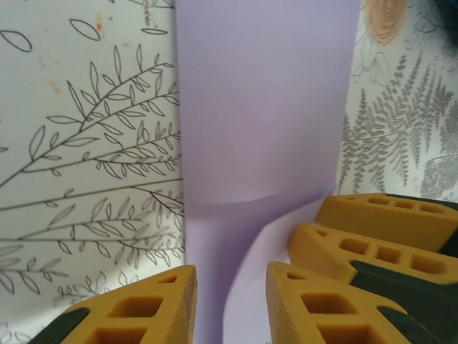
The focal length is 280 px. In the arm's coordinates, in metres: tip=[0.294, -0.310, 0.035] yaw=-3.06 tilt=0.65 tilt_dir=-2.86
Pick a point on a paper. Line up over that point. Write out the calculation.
Paper: at (265, 107)
Going straight down, the gripper lands at: (193, 243)
Offset right in the image ≈ 0.036 m
Offset up in the image ≈ 0.051 m
Image right, in the arm's axes = (cos(yaw), sin(yaw)) = (cos(-3.06), sin(-3.06)) = (-0.997, -0.082)
Image up, in the arm's axes = (-sin(yaw), cos(yaw)) = (0.082, -0.997)
Move = offset right × image right + offset up × image up = 0.036 × (-0.997, -0.082) + 0.051 × (0.082, -0.997) = (-0.032, -0.054) m
Target = tip + move = (0.294, -0.310) + (-0.032, -0.054) = (0.262, -0.364) m
Distance to move = √((-0.032)² + (-0.054)²) = 0.063 m
Lined up to begin with (within 0.02 m)? 0.063 ≥ 0.02, so no
